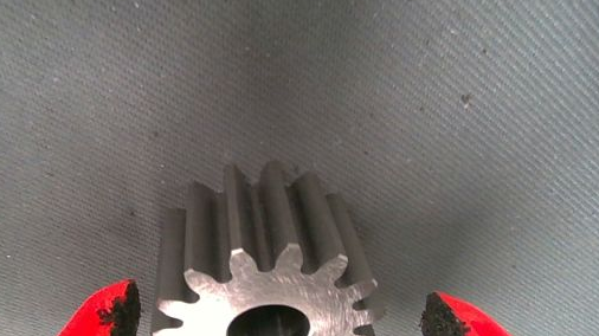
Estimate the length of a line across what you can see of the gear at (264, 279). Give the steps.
Actual span ~ 3.7 cm
Opposite edges: (158, 279), (373, 279)
Apparent span = 373 - 158 = 215 px
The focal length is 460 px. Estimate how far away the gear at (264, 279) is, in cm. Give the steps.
Depth = focal length * actual span / apparent span = 460 * 3.7 / 215 = 7.9 cm
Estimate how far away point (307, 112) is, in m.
0.084
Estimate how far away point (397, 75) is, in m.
0.081
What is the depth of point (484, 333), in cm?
7.9
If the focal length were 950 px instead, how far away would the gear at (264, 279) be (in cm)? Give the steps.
Depth = focal length * actual span / apparent span = 950 * 3.7 / 215 = 16.3 cm
